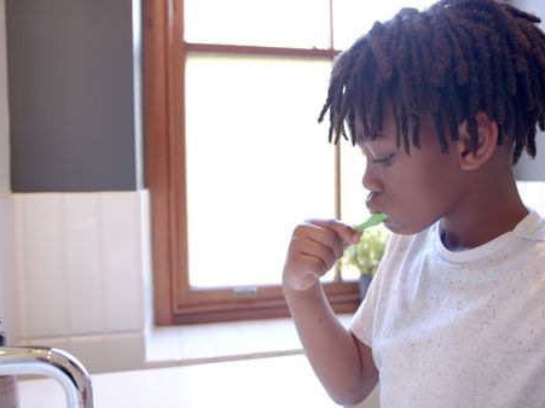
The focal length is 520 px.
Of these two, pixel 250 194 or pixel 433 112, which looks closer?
pixel 433 112

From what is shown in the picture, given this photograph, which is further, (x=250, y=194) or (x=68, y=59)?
(x=250, y=194)

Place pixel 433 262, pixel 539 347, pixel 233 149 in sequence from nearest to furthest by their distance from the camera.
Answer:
pixel 539 347 < pixel 433 262 < pixel 233 149

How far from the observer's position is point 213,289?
4.99ft

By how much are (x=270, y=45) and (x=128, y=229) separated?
67 cm

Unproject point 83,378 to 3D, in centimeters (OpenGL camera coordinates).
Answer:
(-19, -18, -55)

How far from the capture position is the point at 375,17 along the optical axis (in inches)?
62.0

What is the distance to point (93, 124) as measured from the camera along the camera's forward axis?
1217mm

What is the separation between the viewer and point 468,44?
1.65 ft

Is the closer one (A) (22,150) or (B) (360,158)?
(A) (22,150)

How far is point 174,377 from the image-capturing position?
1041 mm

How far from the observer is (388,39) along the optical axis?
1.75 ft

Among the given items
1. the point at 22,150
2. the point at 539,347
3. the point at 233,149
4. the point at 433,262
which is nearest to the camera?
the point at 539,347

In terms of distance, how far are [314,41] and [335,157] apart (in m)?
0.35

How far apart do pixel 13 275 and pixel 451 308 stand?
0.96m

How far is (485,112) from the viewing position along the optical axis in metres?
0.51

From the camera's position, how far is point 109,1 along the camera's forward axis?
3.97 ft

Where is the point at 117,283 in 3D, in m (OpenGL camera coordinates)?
(-0.36, -0.18, -1.25)

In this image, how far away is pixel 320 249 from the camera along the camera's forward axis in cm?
62

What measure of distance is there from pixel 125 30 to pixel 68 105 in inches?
8.4

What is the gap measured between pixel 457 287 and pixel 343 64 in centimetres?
28

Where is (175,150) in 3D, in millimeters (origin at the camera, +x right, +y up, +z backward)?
(-264, 148, -1459)

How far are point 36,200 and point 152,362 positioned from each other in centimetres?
45
